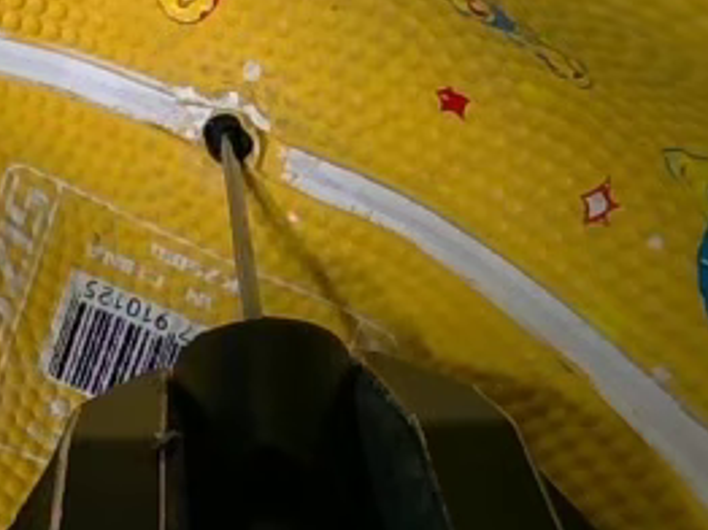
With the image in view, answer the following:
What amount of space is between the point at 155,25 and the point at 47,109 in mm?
16

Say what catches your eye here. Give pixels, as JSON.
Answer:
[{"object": "needle", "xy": [236, 228]}]

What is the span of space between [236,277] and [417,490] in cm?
4.6

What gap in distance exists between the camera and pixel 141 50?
118 mm

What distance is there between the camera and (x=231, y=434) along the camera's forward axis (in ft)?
0.290

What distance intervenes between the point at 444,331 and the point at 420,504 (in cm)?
3.4

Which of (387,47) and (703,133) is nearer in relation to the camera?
(703,133)

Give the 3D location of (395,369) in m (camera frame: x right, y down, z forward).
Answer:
(0.003, 0.009, 0.096)

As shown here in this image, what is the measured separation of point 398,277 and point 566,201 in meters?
0.020

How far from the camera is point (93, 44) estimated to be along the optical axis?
0.387 feet

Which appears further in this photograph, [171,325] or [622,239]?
[171,325]

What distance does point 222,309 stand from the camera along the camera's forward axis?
11.9 cm

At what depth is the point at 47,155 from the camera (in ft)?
0.394

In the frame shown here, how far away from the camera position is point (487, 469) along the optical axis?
0.080 m

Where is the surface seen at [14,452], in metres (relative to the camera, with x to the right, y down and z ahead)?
(-0.037, 0.021, 0.111)

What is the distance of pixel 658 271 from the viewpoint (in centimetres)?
9.4

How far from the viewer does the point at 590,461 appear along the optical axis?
0.320 feet
